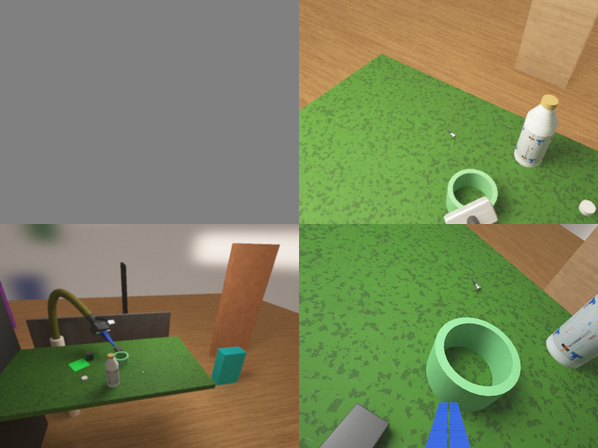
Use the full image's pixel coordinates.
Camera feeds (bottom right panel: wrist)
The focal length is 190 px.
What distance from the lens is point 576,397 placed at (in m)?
0.257

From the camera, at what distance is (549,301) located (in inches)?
15.39

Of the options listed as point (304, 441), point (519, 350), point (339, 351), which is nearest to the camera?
point (304, 441)

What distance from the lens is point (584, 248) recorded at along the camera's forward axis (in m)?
1.339

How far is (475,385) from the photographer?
0.171 metres

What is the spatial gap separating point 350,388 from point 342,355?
0.040m

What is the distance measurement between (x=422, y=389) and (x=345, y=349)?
0.314ft

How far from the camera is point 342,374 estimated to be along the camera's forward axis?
0.630 ft

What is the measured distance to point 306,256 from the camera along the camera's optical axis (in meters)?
0.278

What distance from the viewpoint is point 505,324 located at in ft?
1.016

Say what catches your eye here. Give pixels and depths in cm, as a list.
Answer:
- bolt [477,287]: 33.6 cm

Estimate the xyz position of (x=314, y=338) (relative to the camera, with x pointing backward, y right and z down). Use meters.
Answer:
(-0.206, -0.146, 0.003)

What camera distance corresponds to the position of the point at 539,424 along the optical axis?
0.717ft

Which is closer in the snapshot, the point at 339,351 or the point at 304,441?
the point at 304,441

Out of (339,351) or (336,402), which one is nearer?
(336,402)

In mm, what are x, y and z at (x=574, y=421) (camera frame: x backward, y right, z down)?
(-234, 154, 105)

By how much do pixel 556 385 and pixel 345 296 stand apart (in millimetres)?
310

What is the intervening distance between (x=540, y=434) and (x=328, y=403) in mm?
221
